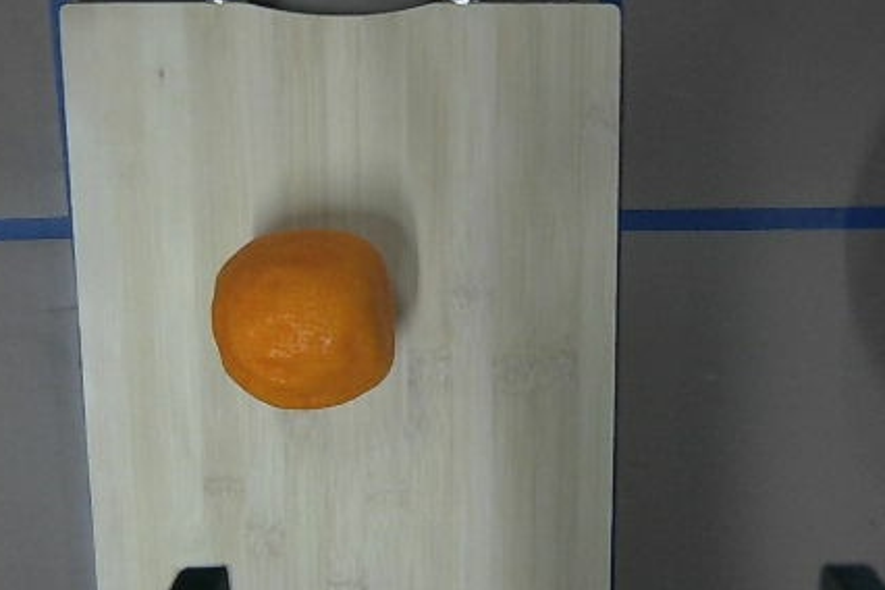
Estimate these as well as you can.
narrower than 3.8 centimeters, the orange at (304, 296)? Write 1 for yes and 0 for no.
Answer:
0
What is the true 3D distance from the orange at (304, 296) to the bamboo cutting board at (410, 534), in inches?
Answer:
5.4
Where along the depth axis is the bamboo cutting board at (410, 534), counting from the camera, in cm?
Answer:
41.8
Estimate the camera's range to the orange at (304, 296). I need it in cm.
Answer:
33.9
